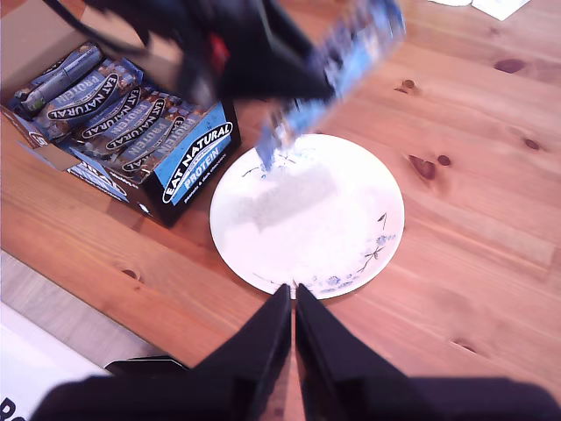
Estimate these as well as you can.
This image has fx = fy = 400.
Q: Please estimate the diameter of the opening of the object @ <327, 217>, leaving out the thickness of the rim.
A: 18.3 cm
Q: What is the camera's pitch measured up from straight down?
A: 31 deg
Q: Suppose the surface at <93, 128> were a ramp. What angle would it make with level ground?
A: 5 deg
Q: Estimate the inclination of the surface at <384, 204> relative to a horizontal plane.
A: 45 deg
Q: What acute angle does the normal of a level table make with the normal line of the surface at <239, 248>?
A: 36 deg
